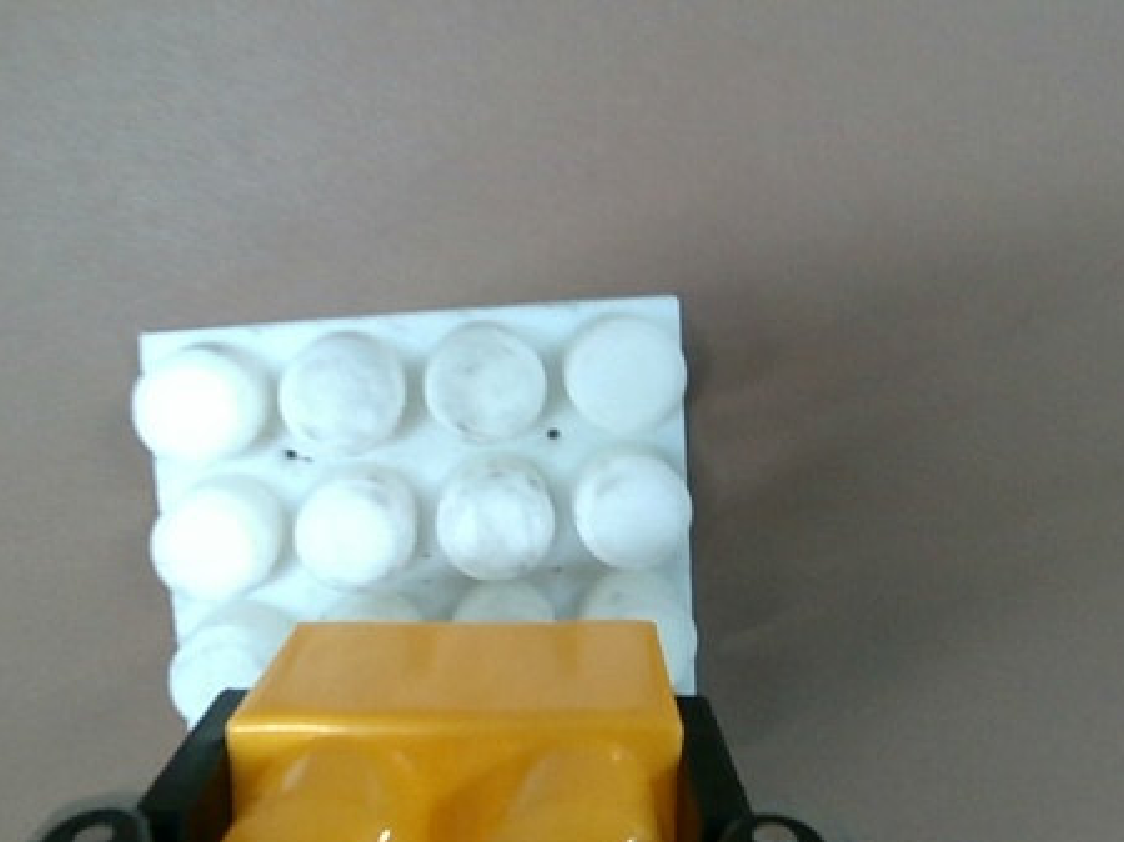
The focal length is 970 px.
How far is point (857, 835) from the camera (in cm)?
26.6
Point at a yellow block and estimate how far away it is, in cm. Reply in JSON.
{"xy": [470, 778], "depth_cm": 13.2}
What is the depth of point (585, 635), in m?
0.161
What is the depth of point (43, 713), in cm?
24.4
